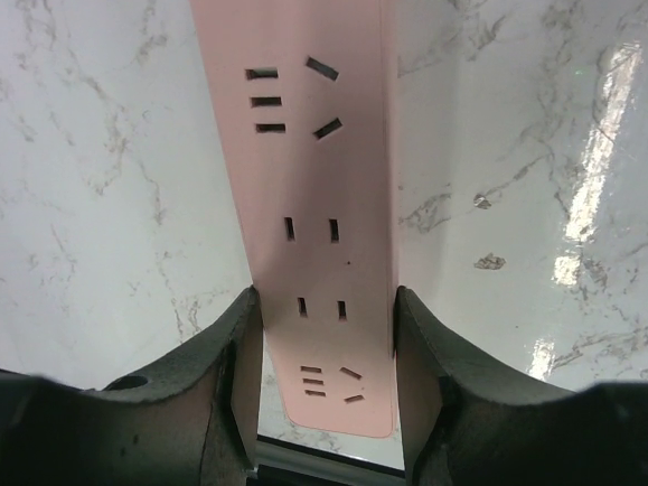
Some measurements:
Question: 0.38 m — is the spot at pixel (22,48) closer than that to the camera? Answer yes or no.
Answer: yes

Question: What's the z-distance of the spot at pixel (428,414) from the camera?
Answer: 0.092 m

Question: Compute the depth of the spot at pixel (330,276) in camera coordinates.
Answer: 0.127 m

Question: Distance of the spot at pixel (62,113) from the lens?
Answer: 0.191 m

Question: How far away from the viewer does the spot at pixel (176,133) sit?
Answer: 0.179 m

